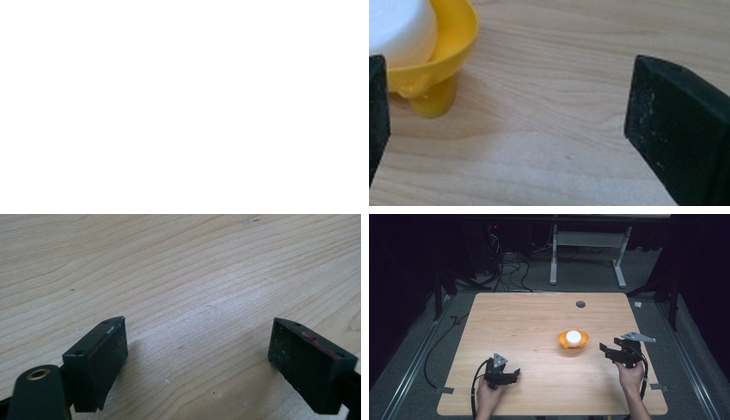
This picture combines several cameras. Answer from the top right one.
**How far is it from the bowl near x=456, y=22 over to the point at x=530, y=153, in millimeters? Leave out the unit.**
86

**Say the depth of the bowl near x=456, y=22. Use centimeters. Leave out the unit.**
21.5

